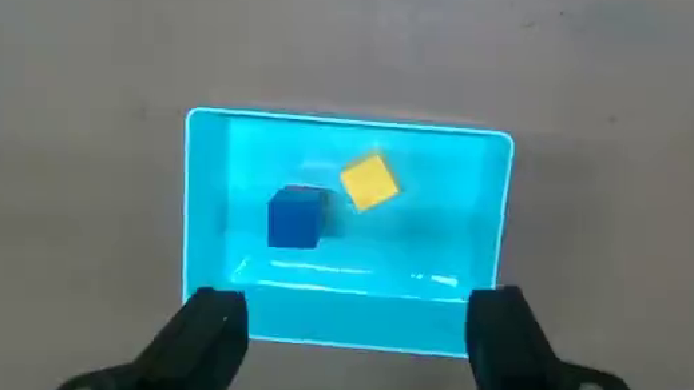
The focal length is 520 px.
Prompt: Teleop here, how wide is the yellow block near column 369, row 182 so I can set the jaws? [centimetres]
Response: 5.7 cm

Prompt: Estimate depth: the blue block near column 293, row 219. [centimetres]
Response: 51.7 cm

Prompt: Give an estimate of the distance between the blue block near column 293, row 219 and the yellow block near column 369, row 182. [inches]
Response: 3.6 in

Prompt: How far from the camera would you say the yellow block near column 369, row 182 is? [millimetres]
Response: 559 mm

